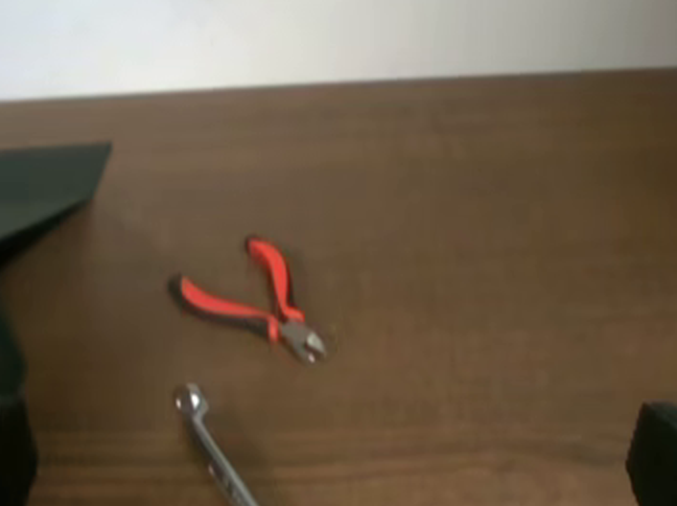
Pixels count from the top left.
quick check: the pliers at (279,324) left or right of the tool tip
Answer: left
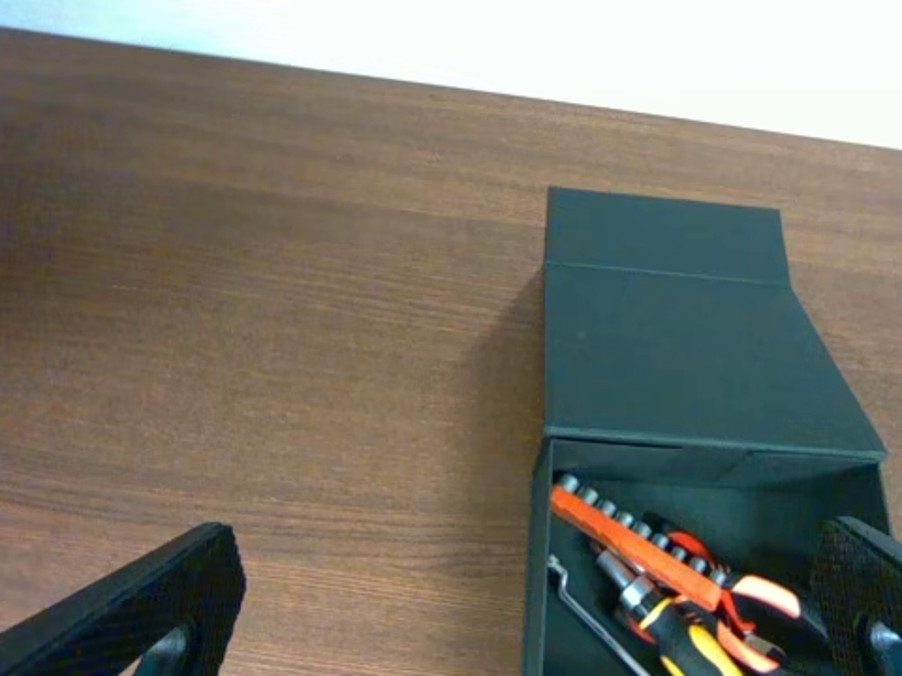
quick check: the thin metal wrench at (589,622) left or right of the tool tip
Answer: right
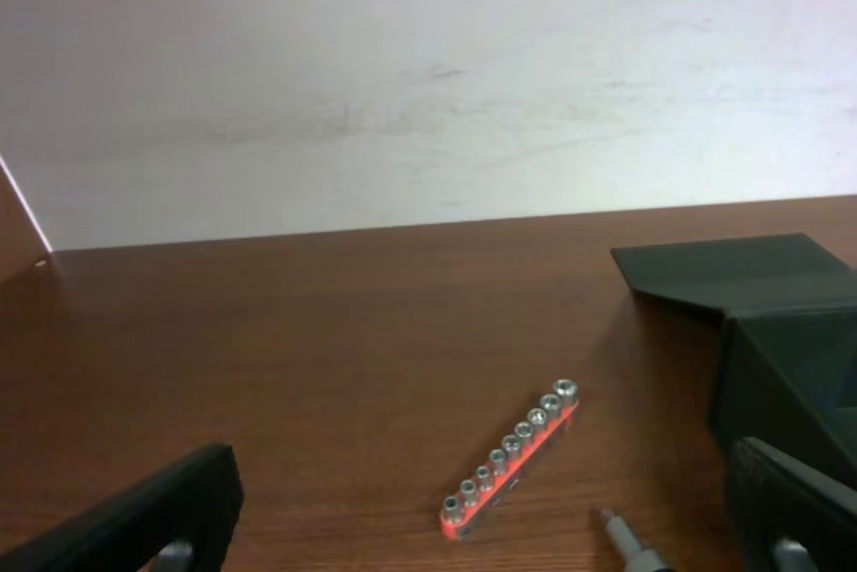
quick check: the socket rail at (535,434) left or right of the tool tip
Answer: right
